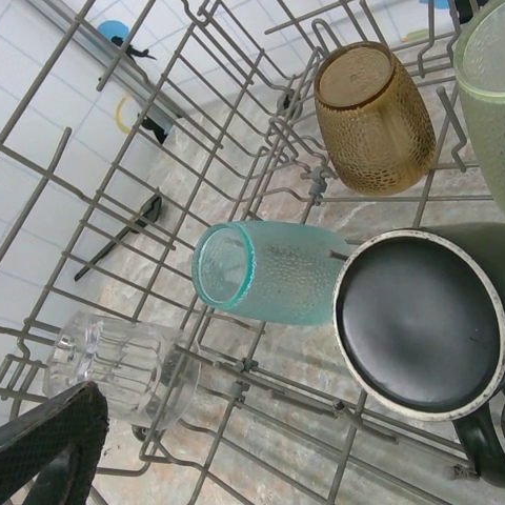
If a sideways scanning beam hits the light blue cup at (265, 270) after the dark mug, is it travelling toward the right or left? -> left
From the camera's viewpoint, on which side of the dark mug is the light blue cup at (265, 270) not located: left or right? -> right
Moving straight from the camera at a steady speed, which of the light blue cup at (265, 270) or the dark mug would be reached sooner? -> the dark mug
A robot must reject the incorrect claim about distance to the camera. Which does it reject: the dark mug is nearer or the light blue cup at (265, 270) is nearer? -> the light blue cup is nearer
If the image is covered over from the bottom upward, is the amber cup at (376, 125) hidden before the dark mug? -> no
